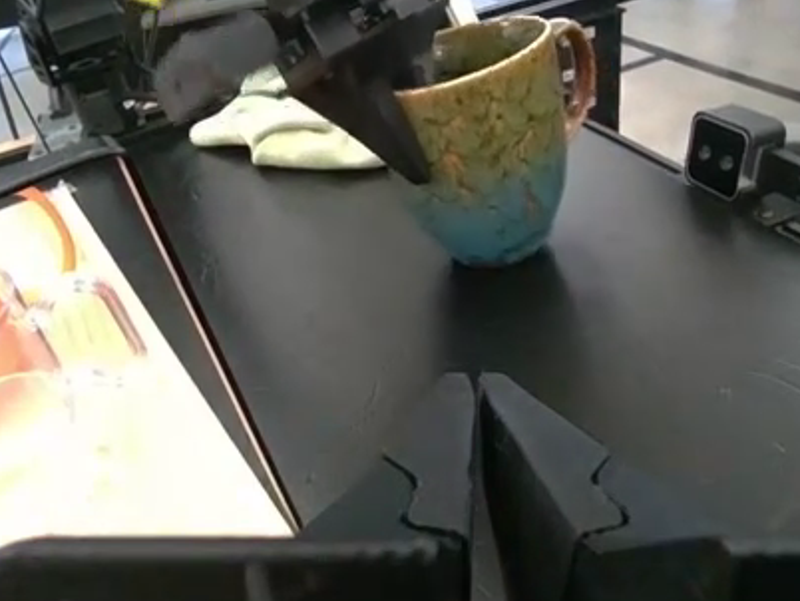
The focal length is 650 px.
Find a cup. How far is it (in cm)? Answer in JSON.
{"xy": [498, 116], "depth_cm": 29.5}
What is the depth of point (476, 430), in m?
0.085
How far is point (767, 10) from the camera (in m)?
3.185
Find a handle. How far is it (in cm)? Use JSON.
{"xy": [568, 32], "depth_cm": 31.9}
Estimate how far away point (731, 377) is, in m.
0.281
